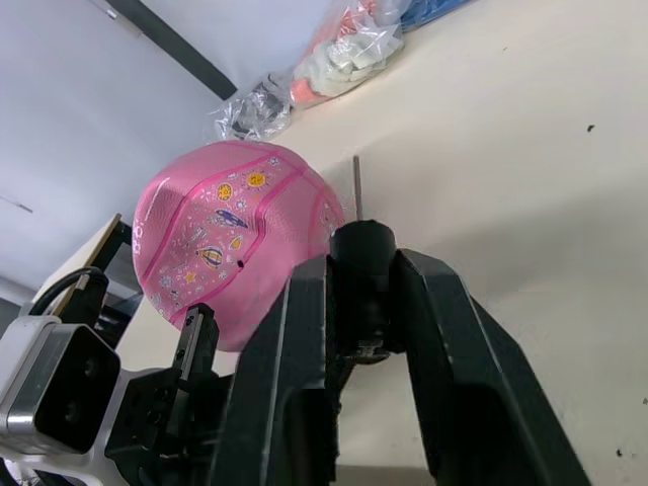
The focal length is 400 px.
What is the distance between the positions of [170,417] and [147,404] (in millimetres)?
13

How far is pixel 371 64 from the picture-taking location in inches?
20.57

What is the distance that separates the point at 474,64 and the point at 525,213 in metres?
0.21

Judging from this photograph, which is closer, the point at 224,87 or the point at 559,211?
the point at 559,211

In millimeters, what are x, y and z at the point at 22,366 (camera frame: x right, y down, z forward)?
(-114, 48, 150)

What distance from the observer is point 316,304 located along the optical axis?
0.239ft

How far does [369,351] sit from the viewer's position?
90 mm

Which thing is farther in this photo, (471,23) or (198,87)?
(198,87)

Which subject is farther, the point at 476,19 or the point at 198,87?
the point at 198,87

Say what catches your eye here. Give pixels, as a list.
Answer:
- fragile needle (357, 187)

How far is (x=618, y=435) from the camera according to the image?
0.15m

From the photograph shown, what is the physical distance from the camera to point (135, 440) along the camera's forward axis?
0.17m

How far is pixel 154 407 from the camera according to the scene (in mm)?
180

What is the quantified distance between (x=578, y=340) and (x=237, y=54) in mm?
945

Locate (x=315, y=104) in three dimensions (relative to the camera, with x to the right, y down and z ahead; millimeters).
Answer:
(-14, -216, 647)

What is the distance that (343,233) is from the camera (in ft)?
0.33

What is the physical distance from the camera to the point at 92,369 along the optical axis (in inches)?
6.49
